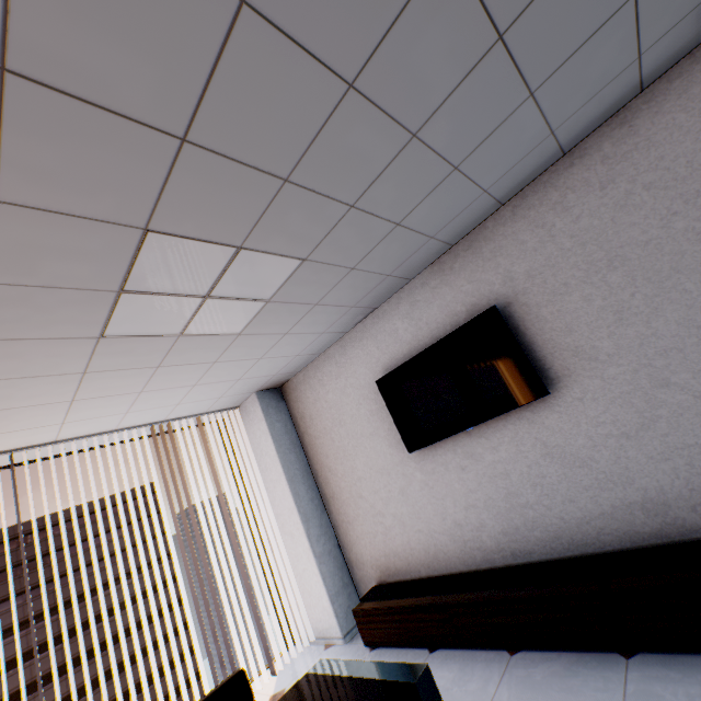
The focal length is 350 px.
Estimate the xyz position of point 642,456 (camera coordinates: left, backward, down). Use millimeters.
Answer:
(-1975, -2371, 715)

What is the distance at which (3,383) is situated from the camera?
7.46 feet

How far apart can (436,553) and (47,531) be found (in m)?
59.5

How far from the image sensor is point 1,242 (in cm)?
143

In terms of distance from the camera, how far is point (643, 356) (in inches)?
92.2

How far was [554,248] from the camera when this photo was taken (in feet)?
8.68

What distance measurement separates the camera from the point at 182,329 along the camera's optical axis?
8.39ft

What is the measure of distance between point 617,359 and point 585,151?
149cm

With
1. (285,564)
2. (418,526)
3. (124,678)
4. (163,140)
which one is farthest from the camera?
(124,678)

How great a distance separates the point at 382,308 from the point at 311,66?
8.29ft

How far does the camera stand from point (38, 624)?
3962 cm

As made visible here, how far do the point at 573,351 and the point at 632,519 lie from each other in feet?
3.99

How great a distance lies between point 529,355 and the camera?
280 centimetres

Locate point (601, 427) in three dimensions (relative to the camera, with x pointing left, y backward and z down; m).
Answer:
(-1.80, -2.51, 0.55)

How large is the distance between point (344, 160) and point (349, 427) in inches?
118

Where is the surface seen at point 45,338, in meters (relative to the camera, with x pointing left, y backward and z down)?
(1.79, -2.05, -0.07)

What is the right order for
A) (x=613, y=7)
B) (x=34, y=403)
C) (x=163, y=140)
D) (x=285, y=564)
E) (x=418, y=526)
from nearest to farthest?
1. (x=163, y=140)
2. (x=613, y=7)
3. (x=34, y=403)
4. (x=418, y=526)
5. (x=285, y=564)

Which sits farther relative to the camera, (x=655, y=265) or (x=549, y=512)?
(x=549, y=512)

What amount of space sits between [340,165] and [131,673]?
6284cm

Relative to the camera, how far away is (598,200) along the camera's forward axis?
8.06 feet

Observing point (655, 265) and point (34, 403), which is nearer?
point (655, 265)

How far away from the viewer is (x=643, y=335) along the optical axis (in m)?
2.34

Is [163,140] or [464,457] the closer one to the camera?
[163,140]
